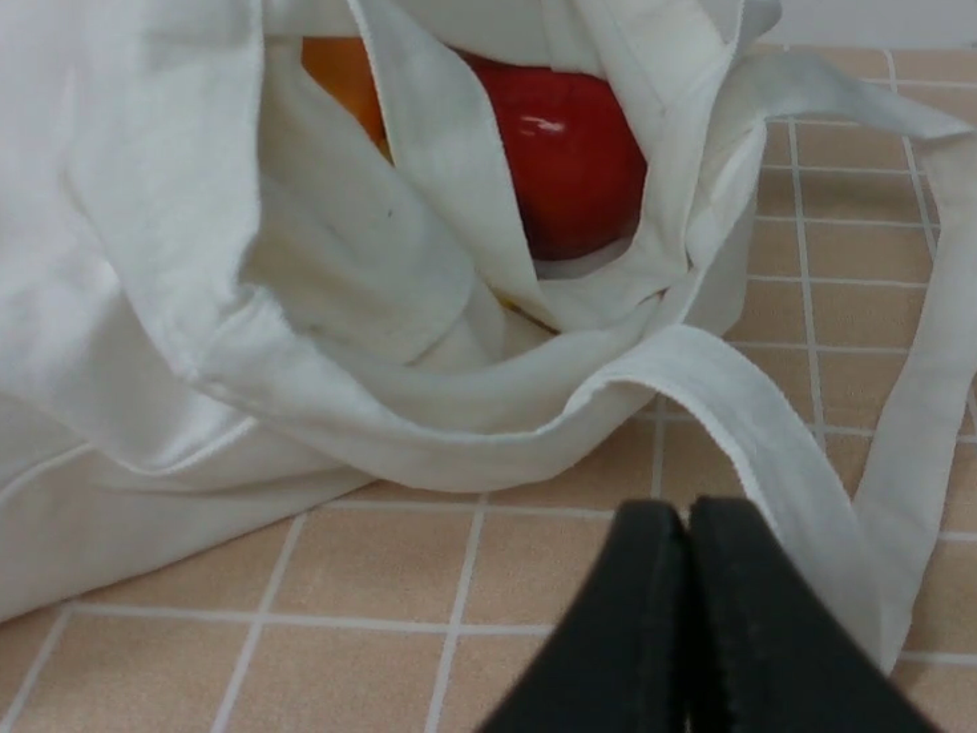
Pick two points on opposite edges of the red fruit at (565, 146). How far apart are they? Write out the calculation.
True span ≈ 6.4 cm
Opposite edges: (537, 67), (602, 246)
Apparent span = √((602 − 537)² + (246 − 67)²) = 190 px
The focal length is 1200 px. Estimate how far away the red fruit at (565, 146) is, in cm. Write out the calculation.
Depth = focal length × true span ÷ apparent span = 1200 × 6.4 ÷ 190 = 40.4 cm
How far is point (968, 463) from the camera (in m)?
0.37
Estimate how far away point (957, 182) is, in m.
0.43
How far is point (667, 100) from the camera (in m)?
0.39
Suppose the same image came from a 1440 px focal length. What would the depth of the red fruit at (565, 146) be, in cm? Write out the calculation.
Depth = focal length × true span ÷ apparent span = 1440 × 6.4 ÷ 190 = 48.5 cm
